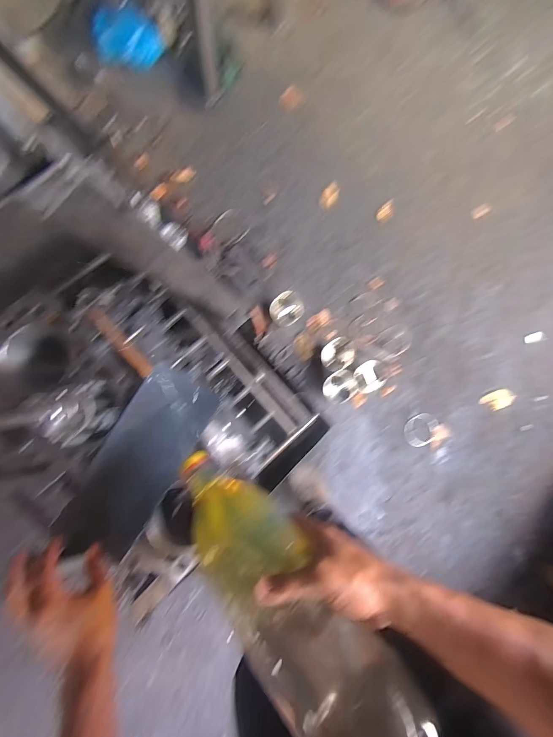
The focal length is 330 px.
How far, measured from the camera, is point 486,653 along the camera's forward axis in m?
0.258

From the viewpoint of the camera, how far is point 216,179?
1.049 meters

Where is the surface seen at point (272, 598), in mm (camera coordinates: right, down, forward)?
(-4, 207, 292)

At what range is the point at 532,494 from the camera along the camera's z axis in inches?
44.40

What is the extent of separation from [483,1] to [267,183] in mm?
1150

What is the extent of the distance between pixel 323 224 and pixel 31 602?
3.701ft

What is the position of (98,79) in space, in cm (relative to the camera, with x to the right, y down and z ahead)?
(-56.6, -91.6, 103.2)

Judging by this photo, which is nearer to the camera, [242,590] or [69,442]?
[242,590]

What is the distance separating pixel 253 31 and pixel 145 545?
4.996ft

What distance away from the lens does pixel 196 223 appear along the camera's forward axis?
1.019 metres

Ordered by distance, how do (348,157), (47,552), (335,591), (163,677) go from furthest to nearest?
(348,157)
(163,677)
(47,552)
(335,591)

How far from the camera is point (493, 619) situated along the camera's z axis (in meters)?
0.266

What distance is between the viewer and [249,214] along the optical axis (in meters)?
1.064

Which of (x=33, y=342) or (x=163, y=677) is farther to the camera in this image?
(x=163, y=677)

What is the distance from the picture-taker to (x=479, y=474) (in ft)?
3.629

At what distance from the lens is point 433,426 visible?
109.5 cm

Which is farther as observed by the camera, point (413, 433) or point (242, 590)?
point (413, 433)

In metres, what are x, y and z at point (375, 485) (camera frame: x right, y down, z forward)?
(0.322, 0.381, 1.058)

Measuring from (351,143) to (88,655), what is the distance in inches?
56.20

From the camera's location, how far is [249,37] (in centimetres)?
108.3

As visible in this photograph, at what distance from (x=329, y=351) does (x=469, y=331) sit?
0.527 metres

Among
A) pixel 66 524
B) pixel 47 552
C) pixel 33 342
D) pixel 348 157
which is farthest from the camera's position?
pixel 348 157

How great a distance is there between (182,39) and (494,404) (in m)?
1.596
